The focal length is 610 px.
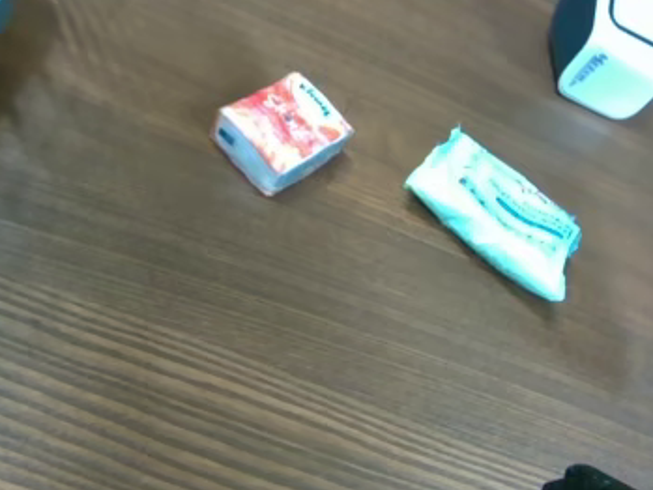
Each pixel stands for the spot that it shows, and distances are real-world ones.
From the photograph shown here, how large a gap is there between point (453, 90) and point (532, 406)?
0.259m

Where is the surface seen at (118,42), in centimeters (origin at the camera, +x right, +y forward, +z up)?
(-12.9, 37.3, 12.6)

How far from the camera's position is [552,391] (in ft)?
1.253

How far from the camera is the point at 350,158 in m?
0.410

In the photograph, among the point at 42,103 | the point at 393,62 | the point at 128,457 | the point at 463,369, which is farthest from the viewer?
the point at 393,62

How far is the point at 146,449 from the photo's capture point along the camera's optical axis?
0.836ft

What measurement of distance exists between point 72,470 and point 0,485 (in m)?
0.027

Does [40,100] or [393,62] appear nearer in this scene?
[40,100]

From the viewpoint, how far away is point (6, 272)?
0.876 feet

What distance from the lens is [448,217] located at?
39.8cm

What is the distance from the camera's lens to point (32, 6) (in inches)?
14.10

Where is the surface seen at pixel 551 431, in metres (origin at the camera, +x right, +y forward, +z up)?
(0.131, 0.364, -0.110)

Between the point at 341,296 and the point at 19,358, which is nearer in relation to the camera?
the point at 19,358

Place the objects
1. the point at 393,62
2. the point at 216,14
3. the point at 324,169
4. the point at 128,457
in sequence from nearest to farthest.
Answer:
1. the point at 128,457
2. the point at 324,169
3. the point at 216,14
4. the point at 393,62

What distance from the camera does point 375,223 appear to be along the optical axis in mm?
388

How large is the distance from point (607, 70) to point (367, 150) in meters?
0.262

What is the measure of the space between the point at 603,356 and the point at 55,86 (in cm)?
38.4

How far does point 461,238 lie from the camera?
416mm

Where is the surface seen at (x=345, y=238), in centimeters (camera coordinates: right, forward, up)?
(1.0, 37.1, 0.4)

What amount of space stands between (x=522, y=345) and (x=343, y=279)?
0.415 ft

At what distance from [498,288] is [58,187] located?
276 mm

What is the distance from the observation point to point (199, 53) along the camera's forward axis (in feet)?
1.308

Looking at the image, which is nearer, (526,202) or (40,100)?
(40,100)
